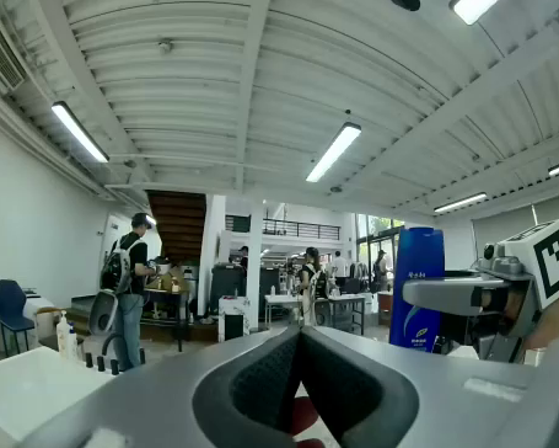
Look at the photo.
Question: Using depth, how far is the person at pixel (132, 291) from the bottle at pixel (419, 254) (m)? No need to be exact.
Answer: 2.1 m

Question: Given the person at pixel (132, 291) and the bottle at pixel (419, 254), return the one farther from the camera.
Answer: the person

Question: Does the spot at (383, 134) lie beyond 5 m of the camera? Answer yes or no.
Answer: no

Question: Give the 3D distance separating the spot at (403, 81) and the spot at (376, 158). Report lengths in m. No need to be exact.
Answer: 1.3 m

